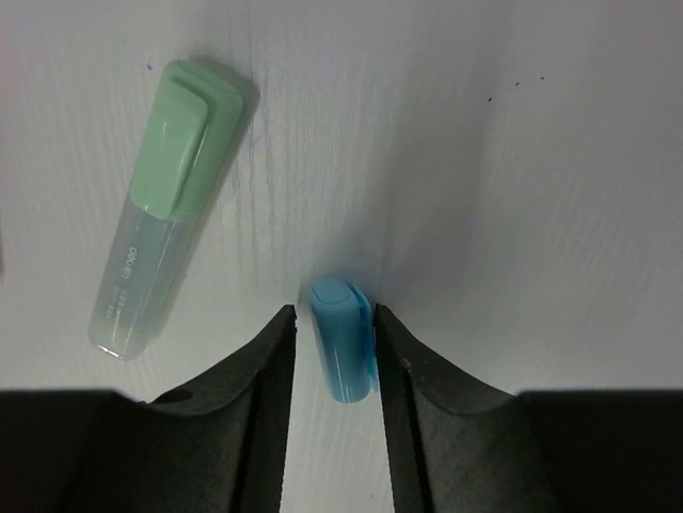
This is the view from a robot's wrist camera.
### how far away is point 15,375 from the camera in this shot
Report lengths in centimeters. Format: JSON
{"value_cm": 20.2}

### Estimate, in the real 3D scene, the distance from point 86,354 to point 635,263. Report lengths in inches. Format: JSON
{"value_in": 8.6}

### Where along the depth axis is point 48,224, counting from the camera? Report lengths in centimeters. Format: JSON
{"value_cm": 15.8}

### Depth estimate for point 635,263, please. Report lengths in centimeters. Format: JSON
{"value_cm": 12.8}

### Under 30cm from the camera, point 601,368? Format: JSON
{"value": true}

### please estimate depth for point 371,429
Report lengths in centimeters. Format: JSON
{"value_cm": 17.9}

